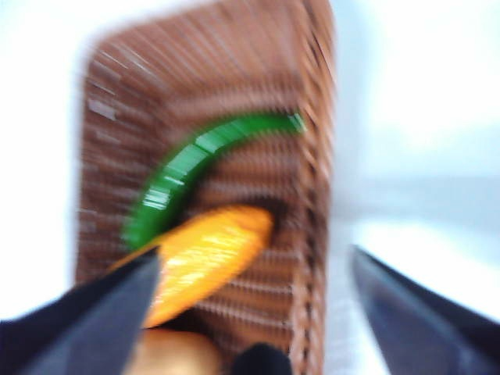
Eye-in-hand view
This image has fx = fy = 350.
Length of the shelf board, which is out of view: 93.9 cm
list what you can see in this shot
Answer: A brown woven basket holding a curved green item, a shiny yellow-orange item and a pale orange rounded item, with dark gripper fingers at the bottom edge and a white surface around it.
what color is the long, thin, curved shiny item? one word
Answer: Green
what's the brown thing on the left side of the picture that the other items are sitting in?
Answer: It's a brown woven basket.
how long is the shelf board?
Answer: The shelf board is 93.9 cm long.
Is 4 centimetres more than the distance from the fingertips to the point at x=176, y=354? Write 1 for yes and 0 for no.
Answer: 0
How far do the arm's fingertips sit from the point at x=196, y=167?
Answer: about 12.5 centimetres
